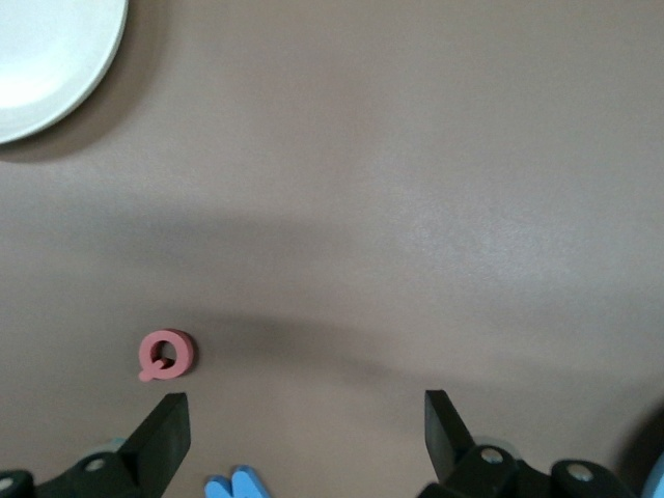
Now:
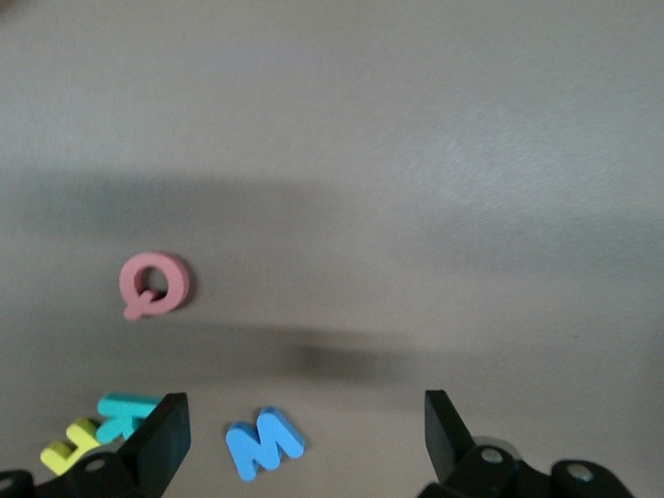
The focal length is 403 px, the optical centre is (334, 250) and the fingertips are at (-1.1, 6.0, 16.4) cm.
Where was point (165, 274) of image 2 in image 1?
[174, 347]
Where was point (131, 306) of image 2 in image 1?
[145, 371]
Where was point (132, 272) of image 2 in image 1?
[149, 345]
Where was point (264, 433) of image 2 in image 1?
[236, 488]
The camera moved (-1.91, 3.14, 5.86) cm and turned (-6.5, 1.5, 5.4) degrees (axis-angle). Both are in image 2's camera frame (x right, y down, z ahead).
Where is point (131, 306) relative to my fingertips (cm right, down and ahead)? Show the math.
In image 1: (145, 371)
Lens distortion: small
With the camera's turn undone = (145, 371) rotated by (6.5, -1.5, -5.4) degrees = (148, 341)
Disparity in y = 341 - 306 = 35 px
Pixels from centre = 341 - 250 = 91 px
Depth = (focal length * move down - pixels from centre * move ahead) / disparity = (403 * 3.14 - 91 * 5.86) / 35 = (1265.42 - 533.26) / 35 = 732.16 / 35 = 20.9 cm
Right of the camera = (x - centre x) * depth / focal length = (131 - 334) * 20.9 / 403 = -10.5 cm
Down from the camera = (y - centre y) * depth / focal length = (306 - 250) * 20.9 / 403 = 2.9 cm
Offset = (right, down, depth) - fingertips = (-10.5, 2.9, 20.9) - (-1.1, 6.0, 16.4) = (-9.4, -3.1, 4.5) cm
Would the fingertips close on that exact spot? no
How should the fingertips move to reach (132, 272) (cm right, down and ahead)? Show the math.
In image 1: (149, 345)
Lens distortion: small
With the camera's turn undone = (149, 345) rotated by (6.5, -1.5, -5.4) degrees = (148, 316)
Disparity in y = 316 - 272 = 44 px
Pixels from centre = 316 - 250 = 66 px
Depth = (focal length * move down - pixels from centre * move ahead) / disparity = (403 * 3.14 - 66 * 5.86) / 44 = (1265.42 - 386.76) / 44 = 878.66 / 44 = 20.0 cm
Right of the camera = (x - centre x) * depth / focal length = (132 - 334) * 20.0 / 403 = -10.0 cm
Down from the camera = (y - centre y) * depth / focal length = (272 - 250) * 20.0 / 403 = 1.1 cm
Offset = (right, down, depth) - fingertips = (-10.0, 1.1, 20.0) - (-1.1, 6.0, 16.4) = (-8.9, -4.9, 3.6) cm
Would the fingertips close on that exact spot? no
